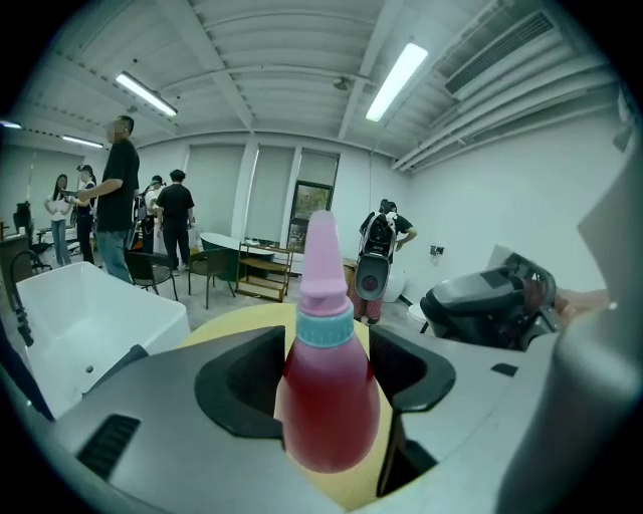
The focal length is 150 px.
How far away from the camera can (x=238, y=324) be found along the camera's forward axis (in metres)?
0.38

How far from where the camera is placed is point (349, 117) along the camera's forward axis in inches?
65.38

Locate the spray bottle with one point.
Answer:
(327, 393)

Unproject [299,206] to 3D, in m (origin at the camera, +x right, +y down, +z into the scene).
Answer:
(-0.457, -0.954, 2.834)

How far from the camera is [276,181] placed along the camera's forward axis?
264.9 centimetres

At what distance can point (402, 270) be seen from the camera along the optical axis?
2251 mm

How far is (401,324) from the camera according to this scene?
5.683 feet

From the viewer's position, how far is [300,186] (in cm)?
275.6

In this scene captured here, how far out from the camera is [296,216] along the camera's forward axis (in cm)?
286.6

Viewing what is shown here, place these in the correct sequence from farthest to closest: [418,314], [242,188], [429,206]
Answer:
1. [242,188]
2. [429,206]
3. [418,314]

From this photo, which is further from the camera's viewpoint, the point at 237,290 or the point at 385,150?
the point at 385,150

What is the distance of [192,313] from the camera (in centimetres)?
118.8

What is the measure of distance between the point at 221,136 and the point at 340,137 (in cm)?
232.1

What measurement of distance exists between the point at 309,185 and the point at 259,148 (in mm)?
1287

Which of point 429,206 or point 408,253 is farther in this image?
point 408,253

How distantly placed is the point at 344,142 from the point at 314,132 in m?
0.54

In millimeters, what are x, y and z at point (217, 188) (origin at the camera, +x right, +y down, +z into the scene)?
(-2084, -1326, 2484)

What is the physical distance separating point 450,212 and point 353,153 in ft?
6.57
